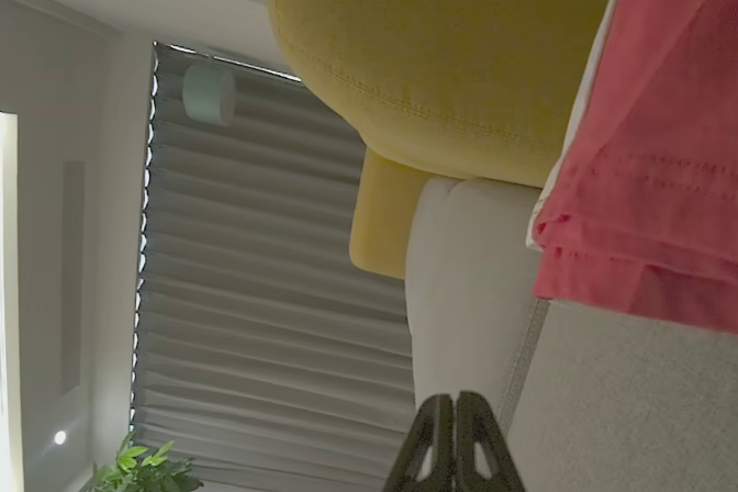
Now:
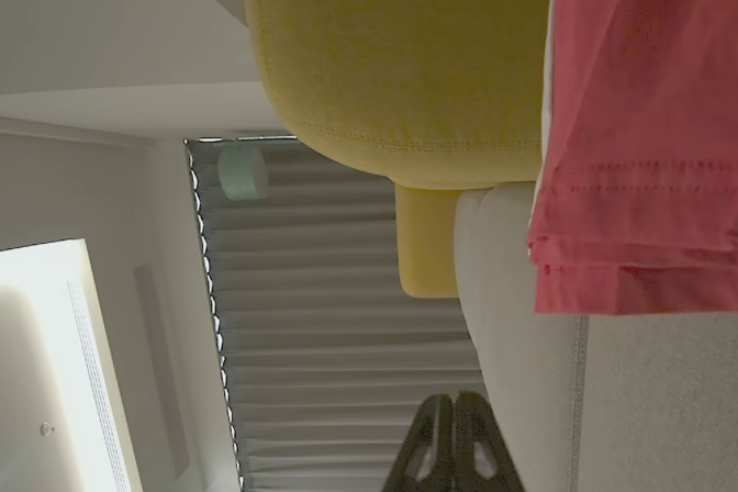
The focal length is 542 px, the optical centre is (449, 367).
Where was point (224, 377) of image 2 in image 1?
[138, 301]
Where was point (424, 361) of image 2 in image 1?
[353, 335]
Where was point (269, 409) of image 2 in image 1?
[179, 345]
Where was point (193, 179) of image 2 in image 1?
[154, 85]
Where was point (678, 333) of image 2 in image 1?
[643, 355]
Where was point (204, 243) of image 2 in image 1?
[149, 155]
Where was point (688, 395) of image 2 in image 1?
[639, 418]
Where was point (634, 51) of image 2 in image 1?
[715, 49]
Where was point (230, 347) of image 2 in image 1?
[151, 271]
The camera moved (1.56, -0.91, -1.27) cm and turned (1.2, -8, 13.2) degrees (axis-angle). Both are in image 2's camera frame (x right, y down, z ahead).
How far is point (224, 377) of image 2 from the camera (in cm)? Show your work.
Same point in image 1: (138, 301)
Lens distortion: small
Corrected for the turn = (138, 301) rotated by (-1.2, 8, -13.2) degrees = (226, 376)
Shift in x = 226 − 224 = 2 px, too small to triangulate
Estimated depth ≈ 397.6 cm
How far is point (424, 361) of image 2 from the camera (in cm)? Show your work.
Same point in image 1: (353, 335)
Lens distortion: small
Corrected for the turn = (353, 335) rotated by (-1.2, 8, -13.2) degrees = (426, 360)
Shift in x = 426 − 424 = 2 px, too small to triangulate
Estimated depth ≈ 402.3 cm
